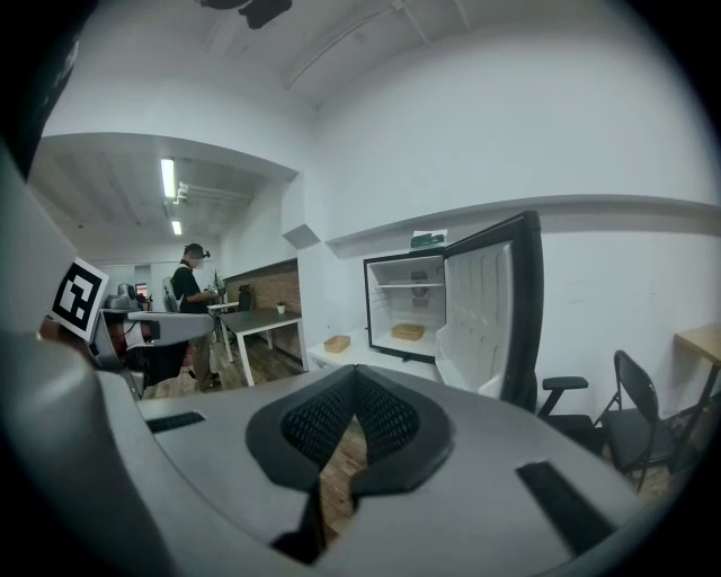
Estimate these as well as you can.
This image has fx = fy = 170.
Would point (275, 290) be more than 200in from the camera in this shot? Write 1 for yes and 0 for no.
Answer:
0
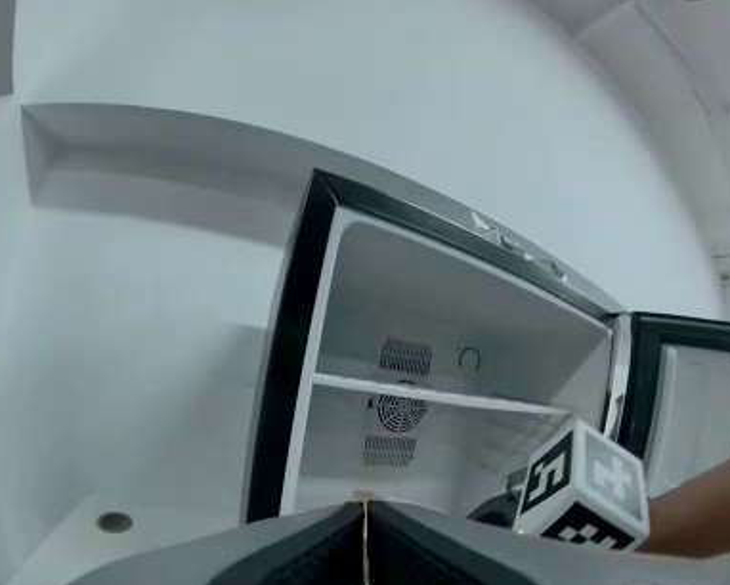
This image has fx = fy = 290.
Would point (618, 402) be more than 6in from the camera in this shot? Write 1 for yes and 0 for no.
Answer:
1
